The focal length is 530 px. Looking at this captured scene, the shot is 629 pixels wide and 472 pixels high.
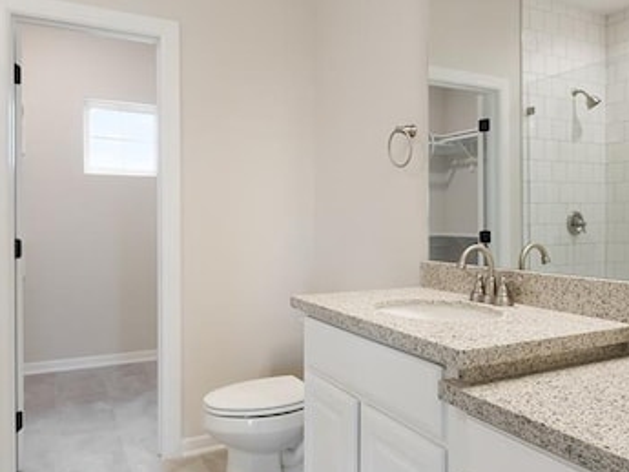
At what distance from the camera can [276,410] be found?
2072 mm

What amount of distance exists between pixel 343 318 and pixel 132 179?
3.36 metres

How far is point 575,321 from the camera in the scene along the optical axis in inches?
50.6

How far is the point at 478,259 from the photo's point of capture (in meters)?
1.82

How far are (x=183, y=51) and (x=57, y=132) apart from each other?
1950mm

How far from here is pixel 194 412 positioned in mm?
2628

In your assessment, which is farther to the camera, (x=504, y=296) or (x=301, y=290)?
(x=301, y=290)

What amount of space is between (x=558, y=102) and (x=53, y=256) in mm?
3735

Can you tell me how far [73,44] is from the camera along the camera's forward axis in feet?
13.3

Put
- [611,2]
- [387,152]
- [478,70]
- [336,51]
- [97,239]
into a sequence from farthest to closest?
[97,239]
[336,51]
[387,152]
[478,70]
[611,2]

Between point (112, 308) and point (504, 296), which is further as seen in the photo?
point (112, 308)

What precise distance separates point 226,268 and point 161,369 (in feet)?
1.88

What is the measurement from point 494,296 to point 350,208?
1.08 m

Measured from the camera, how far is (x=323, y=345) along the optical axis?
155cm

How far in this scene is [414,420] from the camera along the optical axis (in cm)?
115

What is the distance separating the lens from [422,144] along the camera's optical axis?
204 cm

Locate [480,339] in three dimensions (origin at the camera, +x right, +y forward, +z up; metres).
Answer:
(0.35, 1.07, -0.22)

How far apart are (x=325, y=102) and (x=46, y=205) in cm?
245

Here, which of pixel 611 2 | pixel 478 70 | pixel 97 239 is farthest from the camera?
pixel 97 239

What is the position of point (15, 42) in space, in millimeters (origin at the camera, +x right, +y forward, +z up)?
(-1293, 2387, 841)

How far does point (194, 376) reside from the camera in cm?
263

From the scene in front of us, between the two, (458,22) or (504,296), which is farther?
(458,22)

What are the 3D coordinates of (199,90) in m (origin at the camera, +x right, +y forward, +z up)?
(-0.56, 2.63, 0.72)
